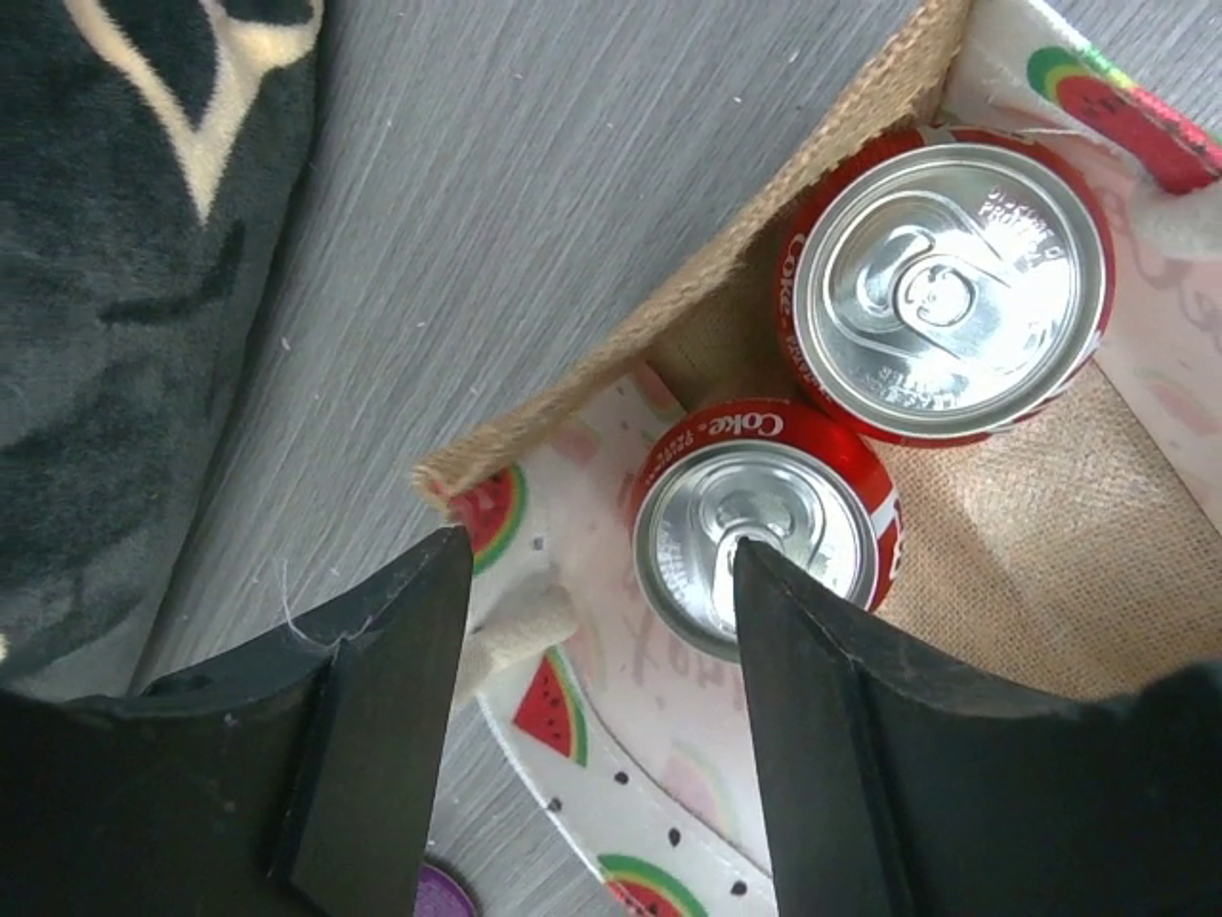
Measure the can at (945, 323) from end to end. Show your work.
True span ≈ 5.7 cm
Edge pixels: (945, 128), (945, 444)
Apparent span = 444 - 128 = 316 px
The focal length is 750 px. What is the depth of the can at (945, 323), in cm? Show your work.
Depth = focal length * true span / apparent span = 750 * 5.7 / 316 = 13.5 cm
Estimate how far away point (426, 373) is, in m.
0.320
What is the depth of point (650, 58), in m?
0.255
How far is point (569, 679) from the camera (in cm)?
18.1
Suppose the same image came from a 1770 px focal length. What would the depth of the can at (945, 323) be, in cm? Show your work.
Depth = focal length * true span / apparent span = 1770 * 5.7 / 316 = 31.9 cm
